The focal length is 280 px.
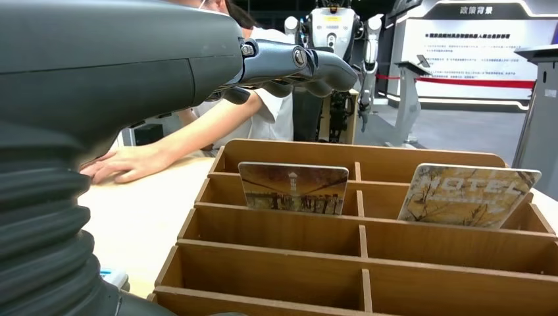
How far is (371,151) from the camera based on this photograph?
0.22 metres

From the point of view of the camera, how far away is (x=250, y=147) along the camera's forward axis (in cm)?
23.2

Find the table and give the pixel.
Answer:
(141,217)

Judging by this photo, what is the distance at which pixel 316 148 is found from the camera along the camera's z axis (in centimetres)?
22.6

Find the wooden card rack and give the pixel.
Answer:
(368, 240)
